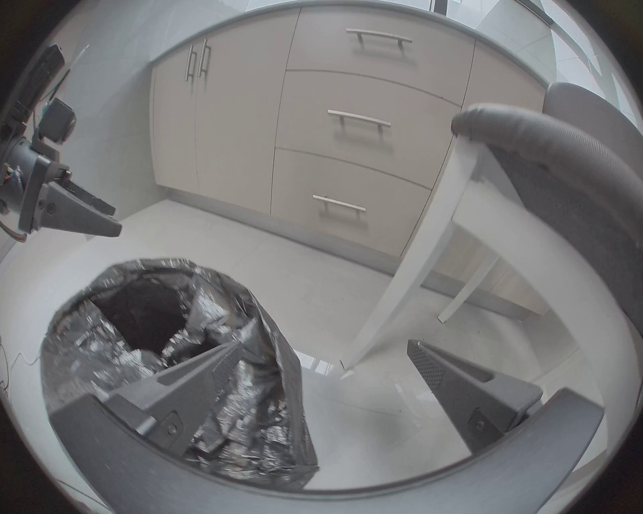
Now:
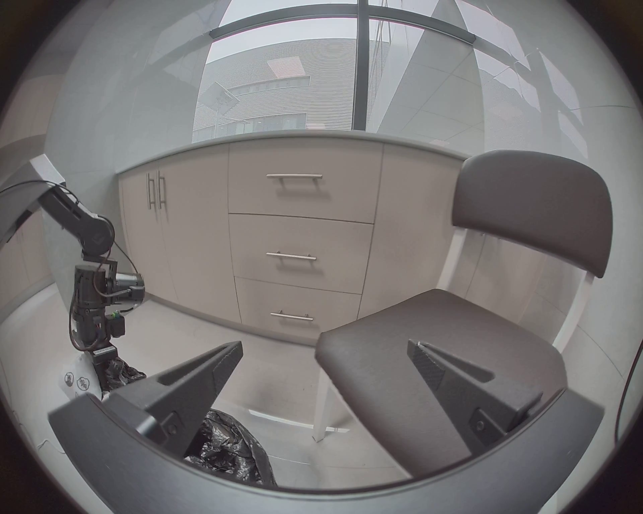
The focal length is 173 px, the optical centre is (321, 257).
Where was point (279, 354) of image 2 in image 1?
[308, 259]
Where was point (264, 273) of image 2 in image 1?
[315, 143]
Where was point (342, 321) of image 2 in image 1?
[398, 223]
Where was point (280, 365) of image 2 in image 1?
[308, 270]
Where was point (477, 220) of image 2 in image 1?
out of view
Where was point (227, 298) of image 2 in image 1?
[259, 180]
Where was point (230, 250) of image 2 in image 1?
[278, 113]
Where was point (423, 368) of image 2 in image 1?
on the gripper
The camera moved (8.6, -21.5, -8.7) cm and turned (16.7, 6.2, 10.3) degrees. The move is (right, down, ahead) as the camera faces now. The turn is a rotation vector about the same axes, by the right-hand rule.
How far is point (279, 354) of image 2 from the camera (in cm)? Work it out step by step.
In image 1: (308, 259)
Lens distortion: too large to triangulate
Estimated depth ≈ 65.9 cm
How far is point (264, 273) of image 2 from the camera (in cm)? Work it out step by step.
In image 1: (315, 143)
Lens distortion: too large to triangulate
Estimated depth ≈ 55.9 cm
